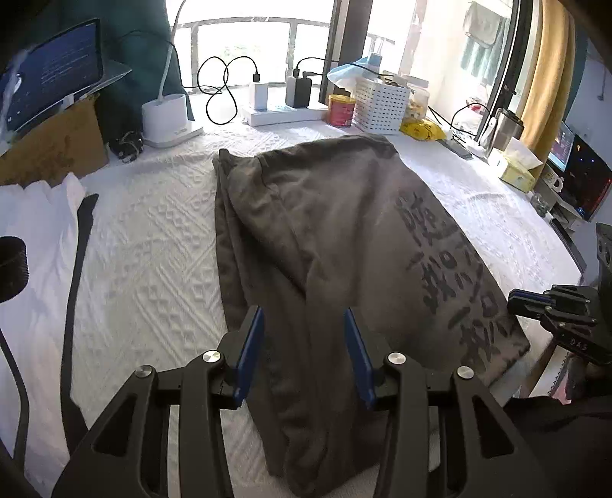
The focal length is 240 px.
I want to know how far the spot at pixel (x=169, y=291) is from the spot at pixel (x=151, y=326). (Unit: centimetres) 3.3 centimetres
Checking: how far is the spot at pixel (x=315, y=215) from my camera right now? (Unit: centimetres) 21.6 centimetres
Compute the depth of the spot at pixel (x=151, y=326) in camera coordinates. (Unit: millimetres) 144 millimetres
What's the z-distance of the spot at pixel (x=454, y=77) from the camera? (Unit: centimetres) 148.1 centimetres
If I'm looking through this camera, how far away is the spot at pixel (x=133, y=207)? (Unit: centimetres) 21.8 centimetres
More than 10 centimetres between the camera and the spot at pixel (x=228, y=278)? Yes
